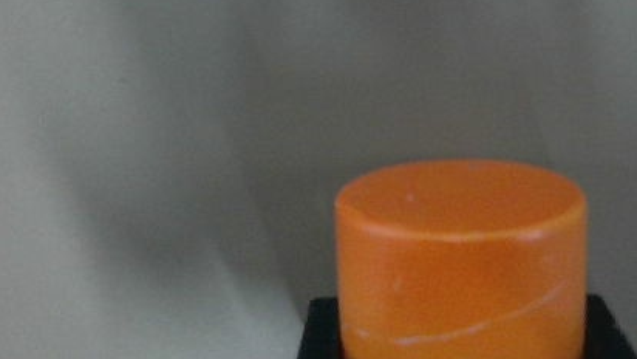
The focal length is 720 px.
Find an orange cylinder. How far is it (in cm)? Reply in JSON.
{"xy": [461, 254], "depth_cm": 11.6}
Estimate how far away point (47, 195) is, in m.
0.16
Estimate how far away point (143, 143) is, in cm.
15.5
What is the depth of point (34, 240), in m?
0.16
